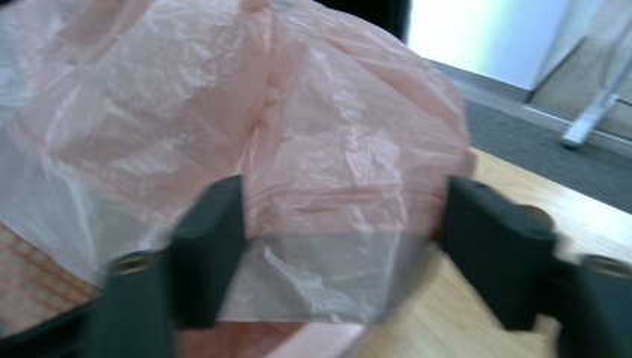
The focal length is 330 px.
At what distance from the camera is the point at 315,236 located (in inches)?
3.50

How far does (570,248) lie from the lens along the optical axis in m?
0.369

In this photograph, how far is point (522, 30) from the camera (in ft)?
4.745

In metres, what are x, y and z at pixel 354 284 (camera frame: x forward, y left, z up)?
(0.088, -0.011, -0.029)

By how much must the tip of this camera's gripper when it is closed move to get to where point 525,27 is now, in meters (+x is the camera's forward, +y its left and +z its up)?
(1.321, -0.928, 0.679)

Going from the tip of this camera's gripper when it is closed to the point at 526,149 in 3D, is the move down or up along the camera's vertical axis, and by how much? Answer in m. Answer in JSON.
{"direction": "up", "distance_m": 0.130}

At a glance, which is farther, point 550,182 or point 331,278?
point 550,182

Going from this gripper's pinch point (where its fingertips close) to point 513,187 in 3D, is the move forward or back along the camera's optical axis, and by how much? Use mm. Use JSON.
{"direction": "forward", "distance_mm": 326}

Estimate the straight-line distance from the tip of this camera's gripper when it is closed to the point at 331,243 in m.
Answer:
0.027

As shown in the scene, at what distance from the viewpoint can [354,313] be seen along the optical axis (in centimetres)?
8.9

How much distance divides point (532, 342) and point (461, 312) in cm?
6.4

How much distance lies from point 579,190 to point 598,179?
10.8 cm

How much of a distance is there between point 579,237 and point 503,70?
1.504m

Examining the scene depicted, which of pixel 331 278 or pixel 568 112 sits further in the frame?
pixel 568 112

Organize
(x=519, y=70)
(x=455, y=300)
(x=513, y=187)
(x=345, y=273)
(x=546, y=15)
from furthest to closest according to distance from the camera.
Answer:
1. (x=519, y=70)
2. (x=546, y=15)
3. (x=513, y=187)
4. (x=455, y=300)
5. (x=345, y=273)

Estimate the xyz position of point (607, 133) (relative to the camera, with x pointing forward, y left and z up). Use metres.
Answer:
(1.411, -1.281, 0.197)

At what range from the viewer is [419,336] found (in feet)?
1.034

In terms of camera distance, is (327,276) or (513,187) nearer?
(327,276)

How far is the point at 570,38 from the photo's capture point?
5.401 ft

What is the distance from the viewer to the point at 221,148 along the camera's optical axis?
12.1 cm

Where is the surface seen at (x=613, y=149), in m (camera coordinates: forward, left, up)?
(1.352, -1.252, 0.120)

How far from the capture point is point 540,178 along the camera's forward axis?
44.7 cm

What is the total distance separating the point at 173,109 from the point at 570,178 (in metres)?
1.550

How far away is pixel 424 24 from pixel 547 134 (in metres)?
0.832

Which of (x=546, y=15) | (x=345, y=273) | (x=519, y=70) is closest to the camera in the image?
(x=345, y=273)

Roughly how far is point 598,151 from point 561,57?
65.6 centimetres

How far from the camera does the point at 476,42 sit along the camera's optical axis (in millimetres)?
1610
